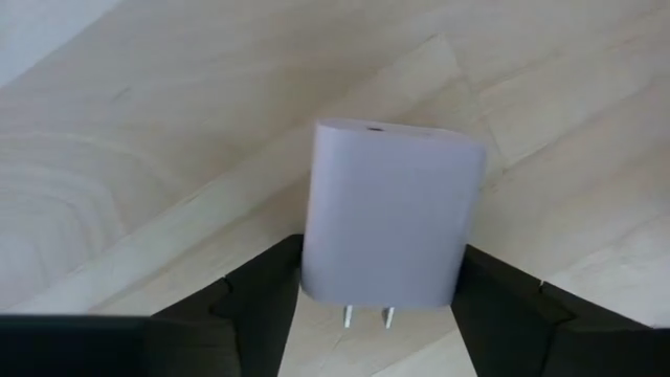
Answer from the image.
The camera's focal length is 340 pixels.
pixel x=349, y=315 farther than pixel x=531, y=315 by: 0.04 meters
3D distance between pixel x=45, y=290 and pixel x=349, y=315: 0.08 meters
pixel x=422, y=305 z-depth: 0.09 meters
